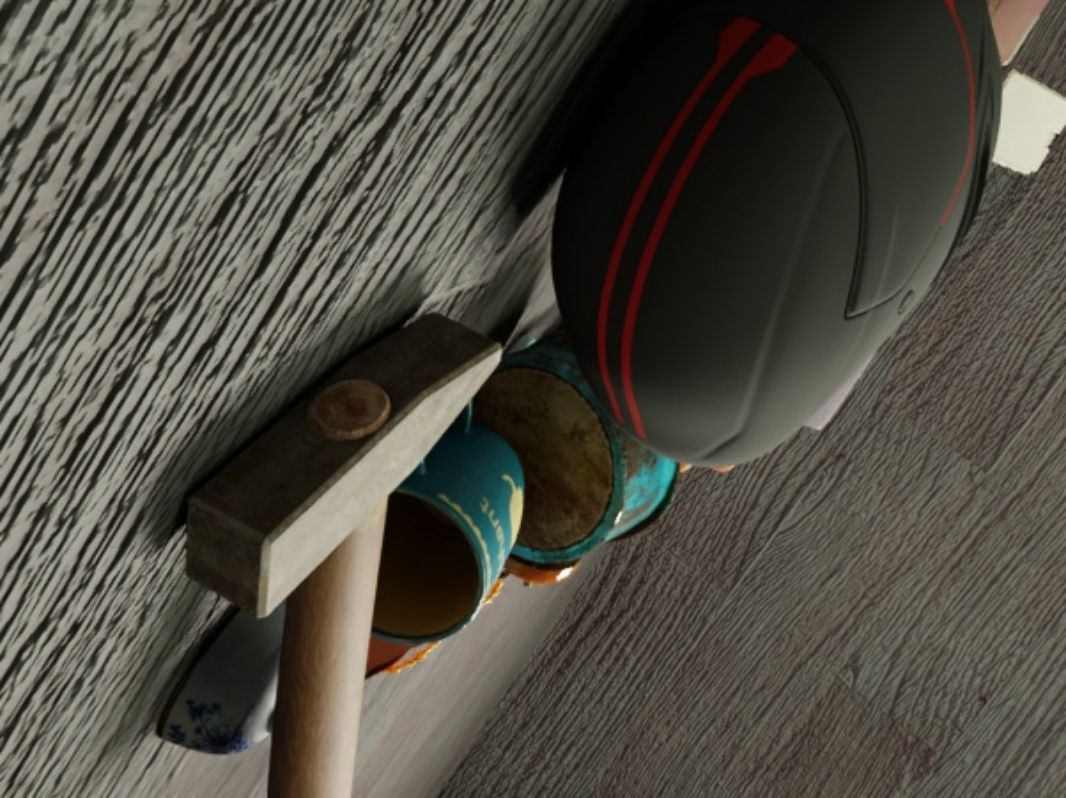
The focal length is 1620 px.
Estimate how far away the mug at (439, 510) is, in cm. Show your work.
Edges: (470, 403), (422, 646)
Real size ≈ 12.0 cm
Size in pixels = √((470 − 422)² + (646 − 403)²) = 248 px
Depth = focal length × real size ÷ size in pixels = 1620 × 12.0 ÷ 248 = 78.4 cm
